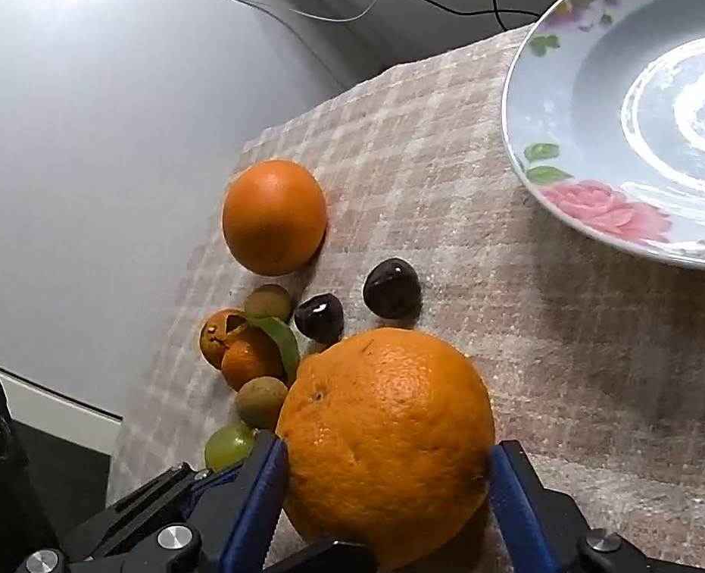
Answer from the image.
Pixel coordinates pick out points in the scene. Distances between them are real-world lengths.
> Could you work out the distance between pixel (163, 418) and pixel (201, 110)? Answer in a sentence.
They're about 35.8 cm apart.
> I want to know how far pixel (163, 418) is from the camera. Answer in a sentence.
Pixel (163, 418) sits about 34.7 cm away.
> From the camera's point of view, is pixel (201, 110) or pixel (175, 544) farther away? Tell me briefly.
Looks like pixel (201, 110).
